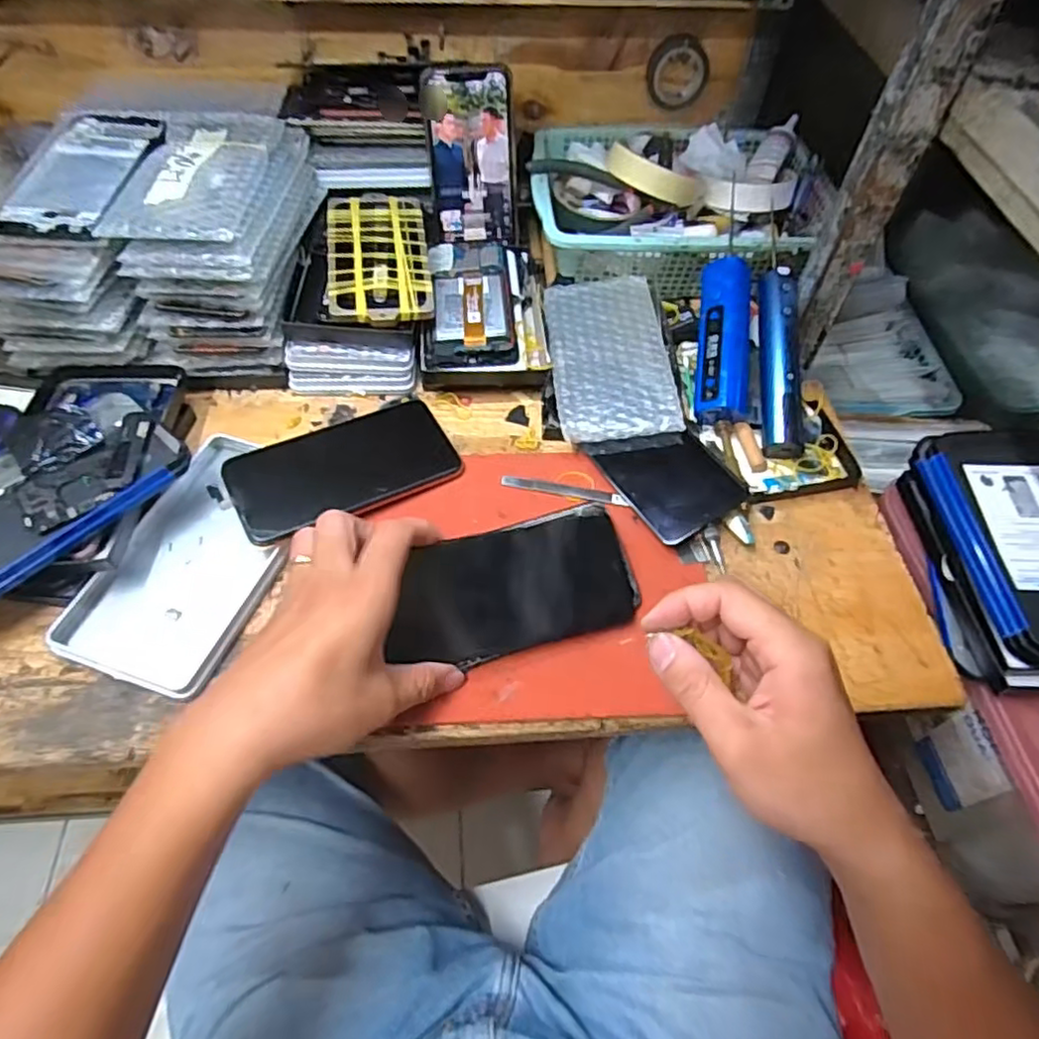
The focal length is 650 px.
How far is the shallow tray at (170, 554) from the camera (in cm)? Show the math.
Edge pixels: (250, 443), (68, 660)
Real span across the line of sight: about 19.1 cm
Apparent span = sqrt((250 - 68)^2 + (660 - 443)^2) = 283 px
Distance from the camera = focal length * real span / apparent span = 650 * 19.1 / 283 = 43.9 cm
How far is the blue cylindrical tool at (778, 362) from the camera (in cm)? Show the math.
Edge pixels: (774, 269), (784, 457)
Real span across the line of sight: about 14.9 cm
Apparent span = sqrt((784 - 774)^2 + (457 - 269)^2) = 188 px
Distance from the camera = focal length * real span / apparent span = 650 * 14.9 / 188 = 51.5 cm
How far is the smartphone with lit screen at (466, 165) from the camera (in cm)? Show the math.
Edge pixels: (463, 67), (474, 241)
Real span across the line of sight: about 15.5 cm
Apparent span = sqrt((474 - 463)^2 + (241 - 67)^2) = 174 px
Distance from the camera = focal length * real span / apparent span = 650 * 15.5 / 174 = 57.9 cm
